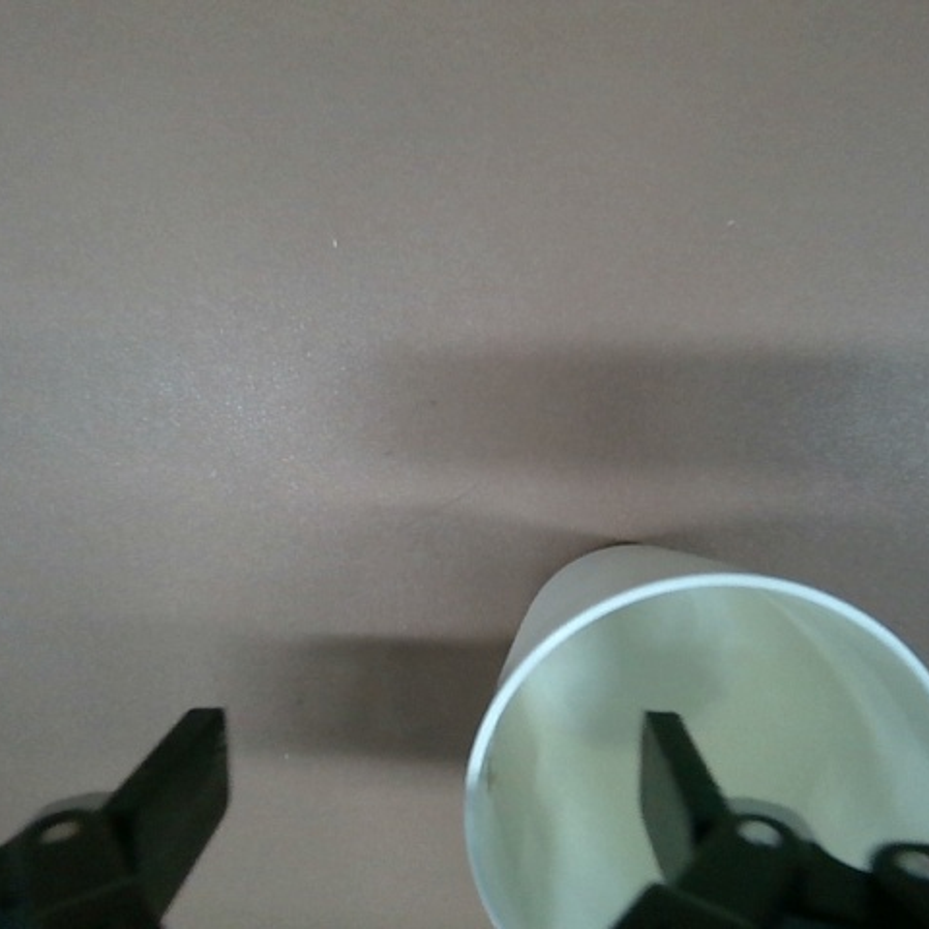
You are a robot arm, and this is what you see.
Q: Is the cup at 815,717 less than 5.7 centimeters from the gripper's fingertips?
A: Nope
